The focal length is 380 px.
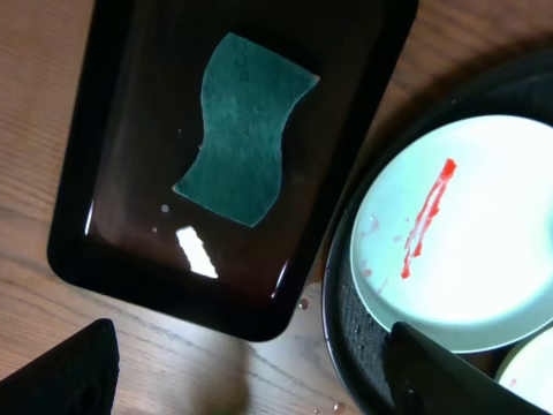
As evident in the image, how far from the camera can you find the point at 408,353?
0.281ft

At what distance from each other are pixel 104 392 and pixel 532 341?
0.348m

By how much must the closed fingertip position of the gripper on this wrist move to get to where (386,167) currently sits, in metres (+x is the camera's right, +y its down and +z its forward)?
(0.084, -0.062, 0.173)

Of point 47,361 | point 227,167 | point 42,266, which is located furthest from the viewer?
point 42,266

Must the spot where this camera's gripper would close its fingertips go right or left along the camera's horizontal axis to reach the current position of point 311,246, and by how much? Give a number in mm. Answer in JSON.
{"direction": "right", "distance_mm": 35}

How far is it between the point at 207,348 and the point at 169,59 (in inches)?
9.58

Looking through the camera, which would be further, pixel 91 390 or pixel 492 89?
pixel 492 89

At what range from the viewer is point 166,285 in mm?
301

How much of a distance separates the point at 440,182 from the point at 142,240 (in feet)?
0.781

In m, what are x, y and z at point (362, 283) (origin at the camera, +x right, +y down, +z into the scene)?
(0.067, 0.060, 0.302)

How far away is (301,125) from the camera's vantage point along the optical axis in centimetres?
28.1

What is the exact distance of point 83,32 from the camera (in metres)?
0.260

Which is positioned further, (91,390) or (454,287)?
(454,287)

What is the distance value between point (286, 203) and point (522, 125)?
0.173 metres

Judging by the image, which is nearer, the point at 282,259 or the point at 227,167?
the point at 227,167

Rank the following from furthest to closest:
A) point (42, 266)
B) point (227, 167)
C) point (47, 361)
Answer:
1. point (42, 266)
2. point (227, 167)
3. point (47, 361)

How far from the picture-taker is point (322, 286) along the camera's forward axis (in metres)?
0.318

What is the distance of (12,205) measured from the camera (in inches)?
11.49

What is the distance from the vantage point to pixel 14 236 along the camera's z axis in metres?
0.299

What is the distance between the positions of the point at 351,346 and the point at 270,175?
16.9 cm

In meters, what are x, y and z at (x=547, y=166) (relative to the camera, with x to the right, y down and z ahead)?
(0.197, -0.030, 0.284)

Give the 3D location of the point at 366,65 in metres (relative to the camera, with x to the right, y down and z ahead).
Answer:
(0.064, -0.102, 0.272)

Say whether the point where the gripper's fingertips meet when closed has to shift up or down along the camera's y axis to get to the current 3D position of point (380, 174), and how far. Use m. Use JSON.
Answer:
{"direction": "up", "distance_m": 0.057}

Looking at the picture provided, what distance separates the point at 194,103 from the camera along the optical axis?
275 mm

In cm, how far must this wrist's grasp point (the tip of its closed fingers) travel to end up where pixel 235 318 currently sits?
21.2

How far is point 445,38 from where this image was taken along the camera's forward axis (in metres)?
0.270
